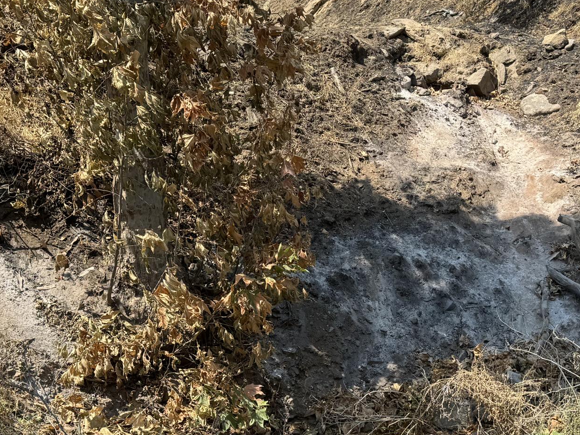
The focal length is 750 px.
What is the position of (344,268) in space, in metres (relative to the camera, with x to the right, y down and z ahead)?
(0.57, 0.53, 7.65)

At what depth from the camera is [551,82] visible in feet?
34.5

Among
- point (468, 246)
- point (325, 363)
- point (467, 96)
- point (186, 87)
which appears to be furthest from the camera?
point (467, 96)

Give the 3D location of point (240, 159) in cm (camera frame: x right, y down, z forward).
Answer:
(-43, -50, 665)

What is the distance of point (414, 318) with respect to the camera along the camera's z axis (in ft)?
24.2

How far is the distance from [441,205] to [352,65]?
2713 millimetres

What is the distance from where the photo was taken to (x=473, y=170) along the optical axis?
9.36 metres

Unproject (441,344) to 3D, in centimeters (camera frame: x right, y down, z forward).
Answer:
(149, 125, 721)

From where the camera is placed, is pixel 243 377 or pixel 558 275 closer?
pixel 243 377

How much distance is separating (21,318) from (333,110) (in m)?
4.96

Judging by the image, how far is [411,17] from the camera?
16.9m

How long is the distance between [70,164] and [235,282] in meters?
2.16

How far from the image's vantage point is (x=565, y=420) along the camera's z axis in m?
5.27

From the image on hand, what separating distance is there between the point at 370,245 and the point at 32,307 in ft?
11.4

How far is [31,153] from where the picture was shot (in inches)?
278

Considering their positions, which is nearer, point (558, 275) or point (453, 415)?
point (453, 415)

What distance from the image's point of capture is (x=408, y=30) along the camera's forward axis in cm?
1124

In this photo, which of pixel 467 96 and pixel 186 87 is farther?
pixel 467 96

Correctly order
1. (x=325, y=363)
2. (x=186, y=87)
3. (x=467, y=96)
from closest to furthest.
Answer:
1. (x=186, y=87)
2. (x=325, y=363)
3. (x=467, y=96)

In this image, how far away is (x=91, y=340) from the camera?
5.59 meters

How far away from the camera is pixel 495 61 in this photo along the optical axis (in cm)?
1106

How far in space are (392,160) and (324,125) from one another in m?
0.96

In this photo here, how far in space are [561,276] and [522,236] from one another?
2.73ft
